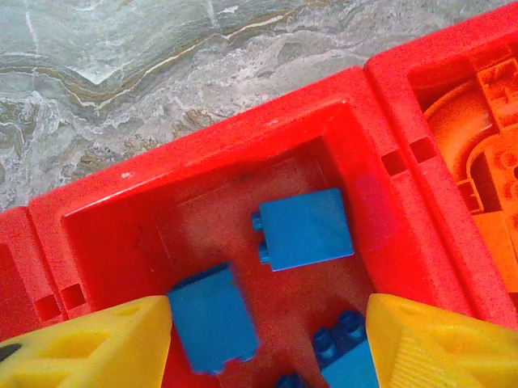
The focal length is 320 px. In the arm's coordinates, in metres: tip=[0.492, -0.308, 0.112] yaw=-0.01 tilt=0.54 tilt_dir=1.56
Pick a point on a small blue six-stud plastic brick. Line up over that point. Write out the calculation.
Small blue six-stud plastic brick: at (342, 351)
Going straight down, the gripper lands at: (267, 273)
Offset right in the image ~ 0.034 m
Offset up in the image ~ -0.032 m
Image right, in the arm's axes = (cos(yaw), sin(yaw)) = (cos(-0.01), sin(-0.01)) = (1.000, -0.010)
Image up, in the arm's axes = (-sin(yaw), cos(yaw)) = (0.010, 1.000)
Move = offset right * image right + offset up * image up = 0.034 * (1.000, -0.010) + (-0.032) * (0.010, 1.000) = (0.034, -0.032) m
Goal = tip + move = (0.492, -0.308) + (0.034, -0.032) = (0.526, -0.340) m
Distance to move = sqrt(0.034**2 + (-0.032)**2) = 0.047 m
Lined up before moving (within 0.02 m)? 0.047 >= 0.02, so no
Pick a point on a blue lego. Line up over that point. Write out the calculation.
Blue lego: at (304, 226)
Going straight down, the gripper lands at: (267, 273)
Offset right in the image ~ 0.017 m
Offset up in the image ~ 0.025 m
Image right, in the arm's axes = (cos(yaw), sin(yaw)) = (cos(-0.01), sin(-0.01)) = (1.000, -0.010)
Image up, in the arm's axes = (-sin(yaw), cos(yaw)) = (0.010, 1.000)
Move = offset right * image right + offset up * image up = 0.017 * (1.000, -0.010) + 0.025 * (0.010, 1.000) = (0.017, 0.025) m
Goal = tip + move = (0.492, -0.308) + (0.017, 0.025) = (0.509, -0.283) m
Distance to move = sqrt(0.017**2 + 0.025**2) = 0.030 m
Lined up before moving (within 0.02 m)? 0.030 >= 0.02, so no
